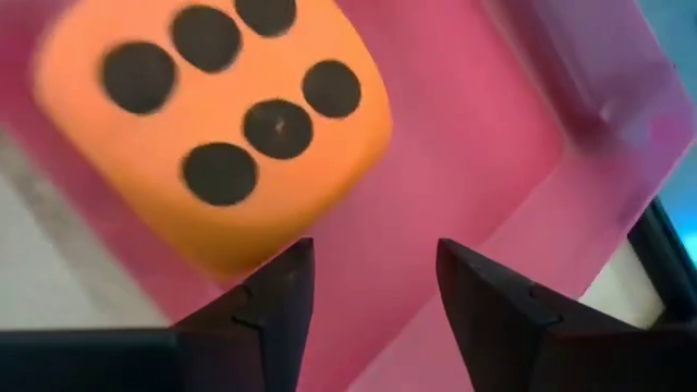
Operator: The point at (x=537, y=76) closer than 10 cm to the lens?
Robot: nope
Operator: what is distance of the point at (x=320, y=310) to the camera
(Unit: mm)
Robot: About 174 mm.
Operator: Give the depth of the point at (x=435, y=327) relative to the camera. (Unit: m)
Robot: The point at (x=435, y=327) sits about 0.190 m away.
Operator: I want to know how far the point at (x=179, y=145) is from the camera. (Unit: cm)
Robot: 8.9 cm from the camera.
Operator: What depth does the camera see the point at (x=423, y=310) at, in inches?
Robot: The depth is 7.5 in.
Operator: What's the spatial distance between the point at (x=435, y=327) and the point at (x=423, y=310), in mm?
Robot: About 11 mm.
